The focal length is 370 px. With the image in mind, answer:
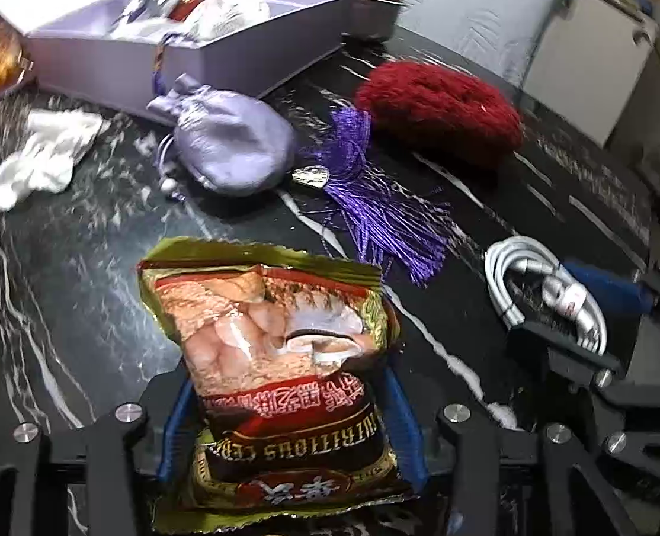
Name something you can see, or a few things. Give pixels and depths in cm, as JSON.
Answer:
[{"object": "crumpled white cloth", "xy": [48, 156], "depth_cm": 15.3}, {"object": "black marble table", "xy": [83, 274], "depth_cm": 13.2}, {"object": "lavender satin pouch", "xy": [231, 144], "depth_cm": 15.7}]

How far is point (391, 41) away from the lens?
367 millimetres

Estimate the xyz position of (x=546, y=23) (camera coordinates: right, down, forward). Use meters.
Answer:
(0.360, -0.373, 0.404)

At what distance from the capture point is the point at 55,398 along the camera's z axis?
99mm

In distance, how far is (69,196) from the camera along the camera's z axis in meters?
0.156

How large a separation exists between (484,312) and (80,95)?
12.45 inches

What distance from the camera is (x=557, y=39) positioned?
418mm

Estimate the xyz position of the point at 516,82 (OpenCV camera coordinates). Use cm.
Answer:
(31.1, -28.9, 47.5)

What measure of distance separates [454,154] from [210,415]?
0.205 m

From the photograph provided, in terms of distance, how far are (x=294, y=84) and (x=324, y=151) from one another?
94mm

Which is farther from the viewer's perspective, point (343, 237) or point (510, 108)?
point (510, 108)

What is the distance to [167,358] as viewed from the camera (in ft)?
0.394

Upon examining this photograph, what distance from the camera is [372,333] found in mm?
94

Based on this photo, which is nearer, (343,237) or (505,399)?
(505,399)

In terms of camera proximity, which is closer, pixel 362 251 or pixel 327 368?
pixel 327 368

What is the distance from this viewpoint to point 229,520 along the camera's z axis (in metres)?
0.078

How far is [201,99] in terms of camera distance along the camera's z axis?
15.4cm

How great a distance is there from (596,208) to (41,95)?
0.478 metres
